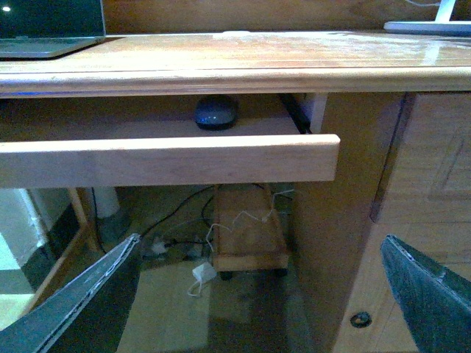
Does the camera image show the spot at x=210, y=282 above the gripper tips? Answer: no
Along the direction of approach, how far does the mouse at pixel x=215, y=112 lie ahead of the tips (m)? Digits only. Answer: 0.248
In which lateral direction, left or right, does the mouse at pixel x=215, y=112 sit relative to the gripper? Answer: left
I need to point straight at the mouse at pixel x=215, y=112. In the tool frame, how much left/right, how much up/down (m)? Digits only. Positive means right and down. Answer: [-0.032, 0.029]
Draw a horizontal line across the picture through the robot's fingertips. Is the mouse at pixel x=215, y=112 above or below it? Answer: above
